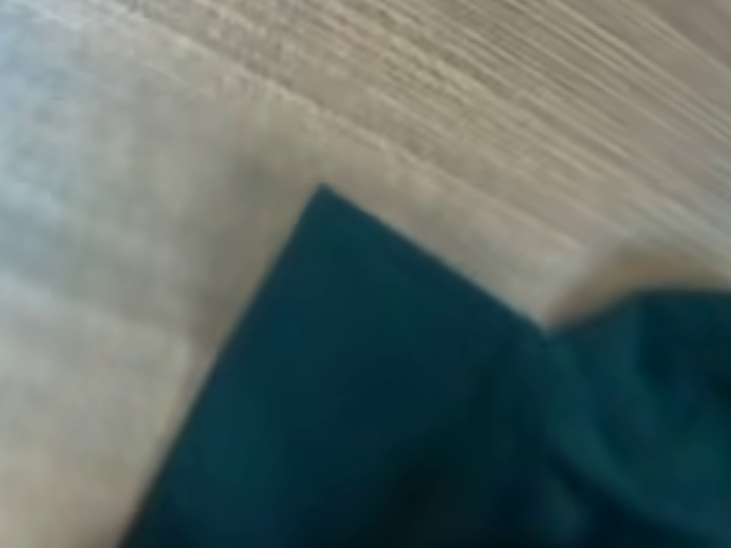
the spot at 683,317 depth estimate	25.2 centimeters
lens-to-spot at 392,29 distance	22.3 centimeters
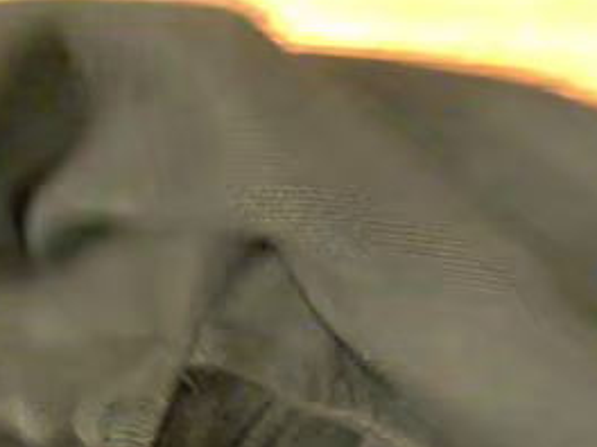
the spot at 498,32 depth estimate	19.5 centimeters
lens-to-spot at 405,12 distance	19.7 centimeters
